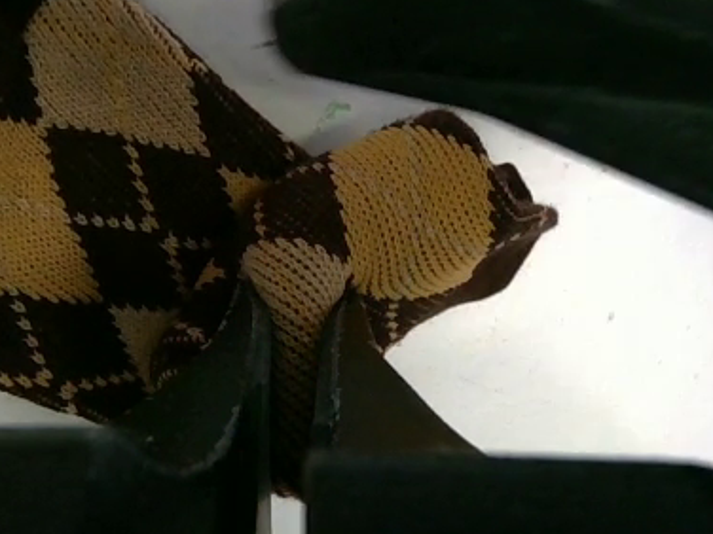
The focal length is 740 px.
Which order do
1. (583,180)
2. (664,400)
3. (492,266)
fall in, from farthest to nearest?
(664,400) → (583,180) → (492,266)

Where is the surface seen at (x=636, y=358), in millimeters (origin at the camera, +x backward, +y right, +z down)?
(-286, 106, 35)

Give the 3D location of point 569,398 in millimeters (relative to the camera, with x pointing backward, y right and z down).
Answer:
(-269, 76, 47)

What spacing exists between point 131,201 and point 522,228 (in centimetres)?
7.5

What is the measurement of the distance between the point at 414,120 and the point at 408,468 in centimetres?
11.2

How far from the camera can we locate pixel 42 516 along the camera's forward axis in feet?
0.107

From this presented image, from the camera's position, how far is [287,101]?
0.547ft

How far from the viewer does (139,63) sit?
132 millimetres

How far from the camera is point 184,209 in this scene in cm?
14.1

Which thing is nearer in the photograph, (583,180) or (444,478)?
(444,478)

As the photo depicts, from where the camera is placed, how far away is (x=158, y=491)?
0.142ft

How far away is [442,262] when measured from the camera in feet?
0.453

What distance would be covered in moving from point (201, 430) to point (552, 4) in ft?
0.200

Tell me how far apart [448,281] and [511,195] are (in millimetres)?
20

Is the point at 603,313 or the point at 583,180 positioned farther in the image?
the point at 603,313

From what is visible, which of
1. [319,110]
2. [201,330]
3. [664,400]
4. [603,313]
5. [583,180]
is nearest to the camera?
[201,330]

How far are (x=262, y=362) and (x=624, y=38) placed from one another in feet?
0.204

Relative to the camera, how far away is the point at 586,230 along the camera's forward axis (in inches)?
9.57

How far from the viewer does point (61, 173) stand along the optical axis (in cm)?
13.1

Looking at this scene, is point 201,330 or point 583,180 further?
point 583,180

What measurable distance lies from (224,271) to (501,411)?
144mm

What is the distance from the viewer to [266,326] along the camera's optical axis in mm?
118

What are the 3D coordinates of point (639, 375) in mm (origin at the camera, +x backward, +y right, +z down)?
(-290, 109, 42)
